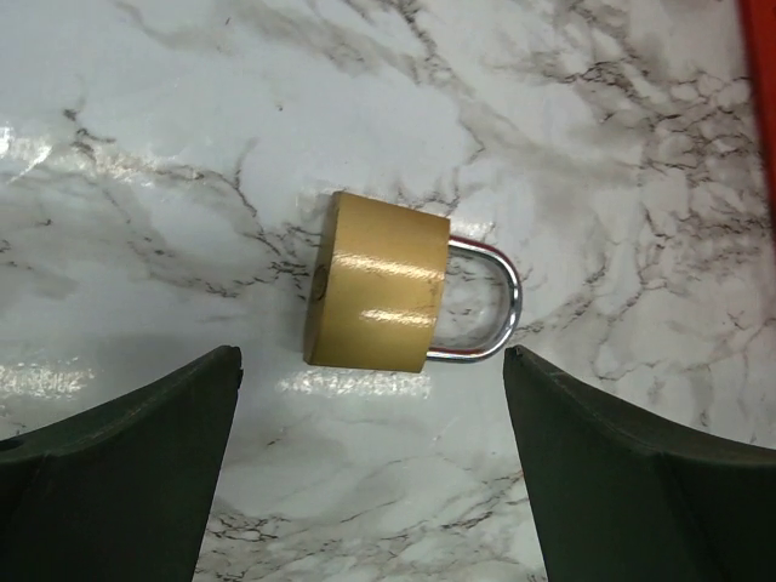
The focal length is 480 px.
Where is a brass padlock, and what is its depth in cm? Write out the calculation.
Pixel: (381, 266)
Edge pixels: (399, 370), (433, 216)
Apparent size = √((433 - 399)² + (370 - 216)²) = 158 px
Actual size ≈ 6.4 cm
Distance = focal length × actual size / apparent size = 480 × 6.4 / 158 = 19.4 cm
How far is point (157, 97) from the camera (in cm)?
15.8
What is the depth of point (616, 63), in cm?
24.5
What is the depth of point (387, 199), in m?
0.20
